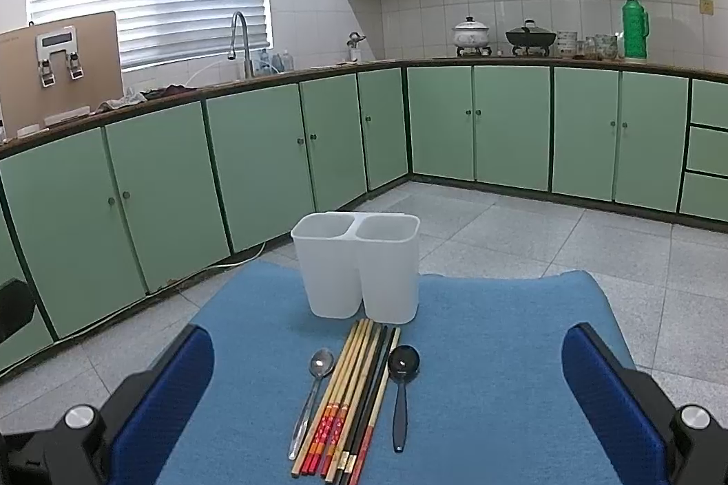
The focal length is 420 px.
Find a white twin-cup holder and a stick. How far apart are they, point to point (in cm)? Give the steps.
White twin-cup holder: pixel (354, 256), depth ≈ 49.6 cm
Stick: pixel (354, 331), depth ≈ 50.3 cm
Gap across the image ≈ 9.4 cm
Depth gap = 50.3 - 49.6 = 0.7 cm
Straight-line distance = sqrt(gap across the image^2 + depth gap^2) = sqrt(9.4^2 + 0.7^2) = 9.4 cm
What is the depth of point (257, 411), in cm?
38.7
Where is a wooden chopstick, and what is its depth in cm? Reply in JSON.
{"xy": [377, 378], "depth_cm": 42.6}
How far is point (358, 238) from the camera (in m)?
0.482
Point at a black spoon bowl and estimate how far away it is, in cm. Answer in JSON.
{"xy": [404, 359], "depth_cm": 43.7}
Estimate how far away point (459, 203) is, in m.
2.313
